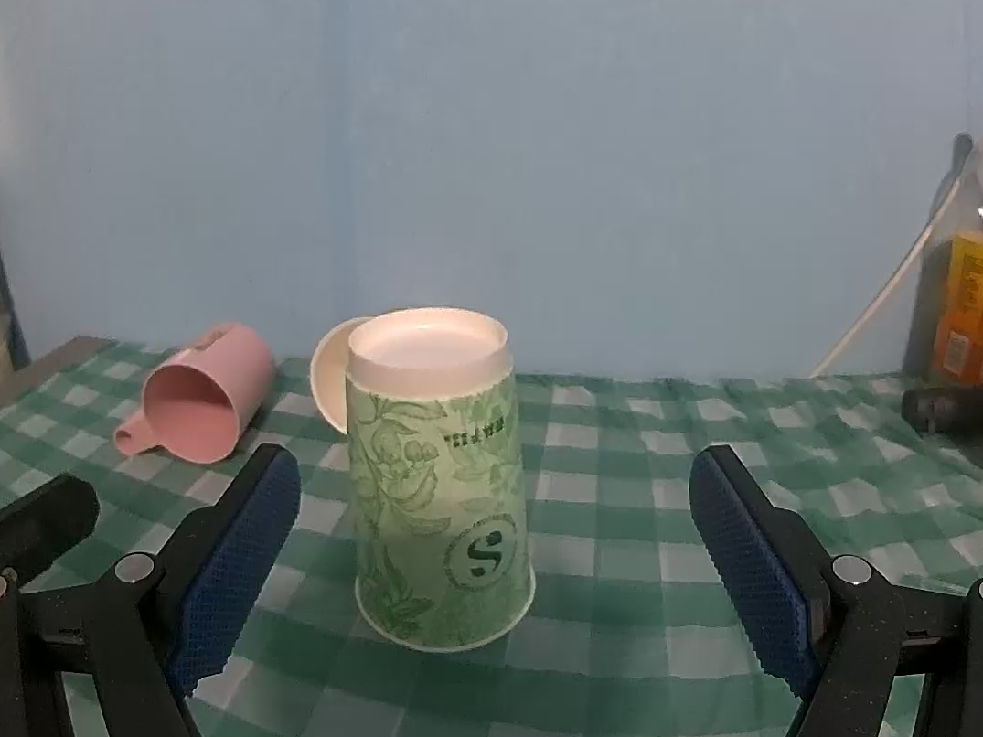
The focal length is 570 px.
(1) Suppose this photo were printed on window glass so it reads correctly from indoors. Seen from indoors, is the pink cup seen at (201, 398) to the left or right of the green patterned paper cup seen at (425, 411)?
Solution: left
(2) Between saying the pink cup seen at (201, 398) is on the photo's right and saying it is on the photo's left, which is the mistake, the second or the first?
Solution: the first
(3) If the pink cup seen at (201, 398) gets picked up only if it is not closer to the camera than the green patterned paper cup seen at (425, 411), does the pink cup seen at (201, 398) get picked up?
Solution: yes
